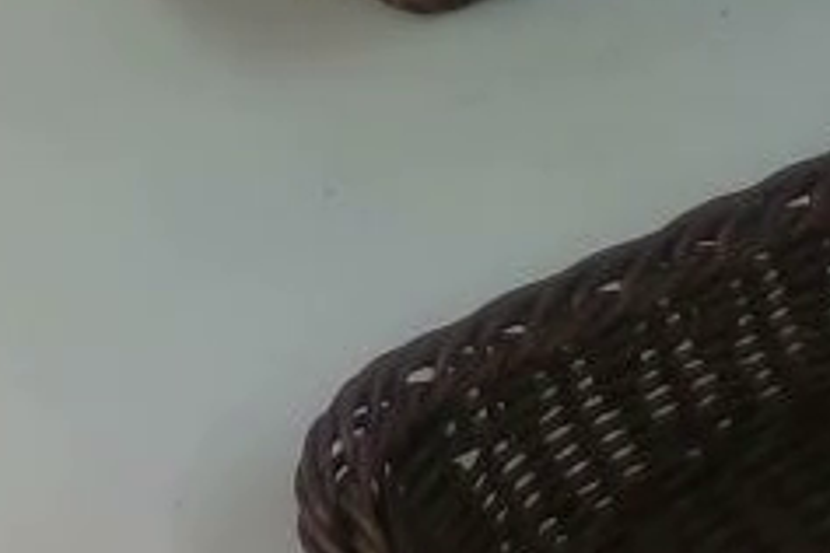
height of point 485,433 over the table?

4.5 cm

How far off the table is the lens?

42.8 cm

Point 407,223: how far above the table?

0.0 cm

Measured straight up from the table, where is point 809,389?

1.8 cm

